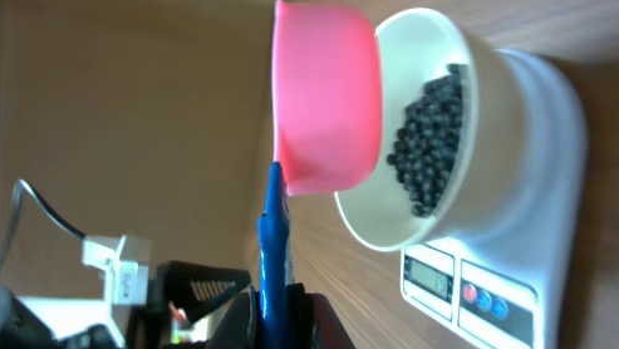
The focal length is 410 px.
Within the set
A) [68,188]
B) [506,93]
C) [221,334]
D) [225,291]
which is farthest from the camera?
[68,188]

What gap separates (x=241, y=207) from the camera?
1.041 meters

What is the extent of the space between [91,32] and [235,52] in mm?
332

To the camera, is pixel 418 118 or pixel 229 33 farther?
pixel 229 33

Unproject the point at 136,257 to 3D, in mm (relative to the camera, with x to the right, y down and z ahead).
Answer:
(-127, 61, 291)

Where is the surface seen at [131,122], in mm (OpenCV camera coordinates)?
(-424, -124, 938)

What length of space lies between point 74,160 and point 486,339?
92.5 cm

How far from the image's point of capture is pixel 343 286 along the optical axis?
1.777 ft

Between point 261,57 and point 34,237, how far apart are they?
691 millimetres

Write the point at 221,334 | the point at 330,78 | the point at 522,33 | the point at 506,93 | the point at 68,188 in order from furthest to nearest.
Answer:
the point at 68,188 → the point at 522,33 → the point at 506,93 → the point at 330,78 → the point at 221,334

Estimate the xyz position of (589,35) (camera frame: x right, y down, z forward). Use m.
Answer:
(0.177, -0.088, 0.265)

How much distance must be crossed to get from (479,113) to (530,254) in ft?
0.359

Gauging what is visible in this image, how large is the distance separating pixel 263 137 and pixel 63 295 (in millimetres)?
616

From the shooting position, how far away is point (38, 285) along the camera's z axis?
0.929m

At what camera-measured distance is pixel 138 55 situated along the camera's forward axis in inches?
36.38

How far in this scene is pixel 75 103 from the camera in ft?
2.955

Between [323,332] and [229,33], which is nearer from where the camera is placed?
[323,332]

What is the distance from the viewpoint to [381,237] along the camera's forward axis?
1.005ft

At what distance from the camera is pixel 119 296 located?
28.5 cm

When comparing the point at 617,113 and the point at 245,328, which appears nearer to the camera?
the point at 245,328

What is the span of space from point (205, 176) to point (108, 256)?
28.39 inches

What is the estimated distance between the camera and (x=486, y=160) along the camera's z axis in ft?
0.741

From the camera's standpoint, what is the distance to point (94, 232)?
3.109 ft
